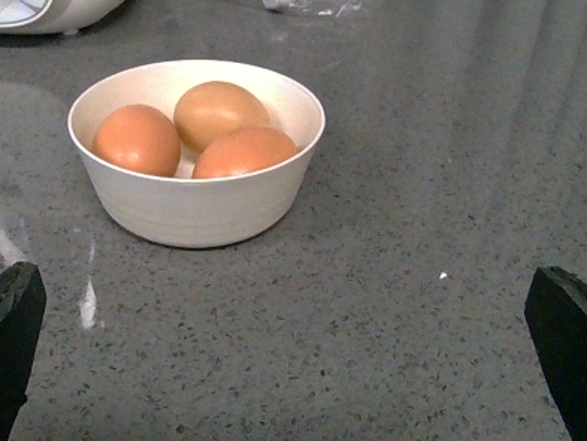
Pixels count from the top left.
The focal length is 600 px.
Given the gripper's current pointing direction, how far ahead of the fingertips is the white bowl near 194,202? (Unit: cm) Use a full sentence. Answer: The fingertips would draw level with the white bowl near 194,202 after a forward move of 11.9 cm.
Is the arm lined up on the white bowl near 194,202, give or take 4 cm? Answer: No.
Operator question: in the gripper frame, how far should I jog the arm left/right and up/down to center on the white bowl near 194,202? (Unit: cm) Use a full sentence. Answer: Aligning the claw with the white bowl near 194,202 in the tool frame takes 2.1 cm to the left and 6.8 cm down.
